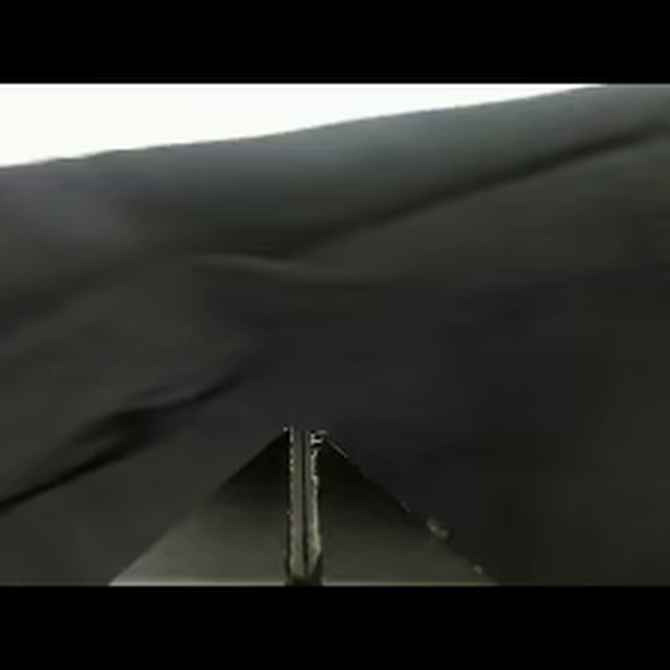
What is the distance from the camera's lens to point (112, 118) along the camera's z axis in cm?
23.3

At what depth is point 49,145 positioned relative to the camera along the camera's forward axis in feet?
0.728

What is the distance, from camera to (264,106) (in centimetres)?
26.5

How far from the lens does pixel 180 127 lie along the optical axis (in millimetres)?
248

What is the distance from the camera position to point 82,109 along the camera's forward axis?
0.227 meters

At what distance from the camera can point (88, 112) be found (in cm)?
22.8

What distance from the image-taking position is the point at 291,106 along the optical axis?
0.892 feet
